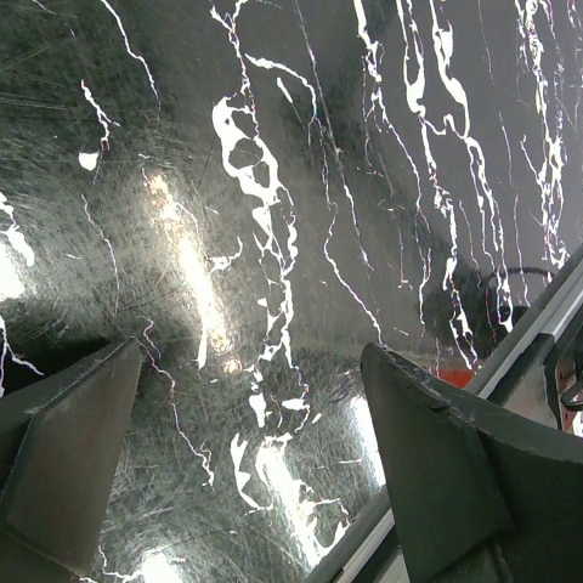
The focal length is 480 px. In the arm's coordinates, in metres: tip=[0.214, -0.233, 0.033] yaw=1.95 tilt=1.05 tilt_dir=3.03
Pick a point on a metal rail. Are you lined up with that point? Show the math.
Metal rail: at (579, 292)
Where the gripper would land if it went straight down: (197, 348)
Offset right in the picture ≈ 0.420 m
Offset up in the picture ≈ 0.028 m
Picture right, in the arm's axes = (cos(yaw), sin(yaw)) = (cos(1.95), sin(1.95)) = (-0.370, 0.929)
Picture up, in the arm's axes = (-sin(yaw), cos(yaw)) = (-0.929, -0.370)
Move = offset right * picture right + offset up * picture up = 0.420 * (-0.370, 0.929) + 0.028 * (-0.929, -0.370) = (-0.181, 0.380) m
Target = tip + move = (0.214, -0.233) + (-0.181, 0.380) = (0.033, 0.147) m
Length of the move = sqrt((-0.181)^2 + 0.380^2) = 0.421 m
Lined up (within 0.02 m)? 0.421 >= 0.02, so no
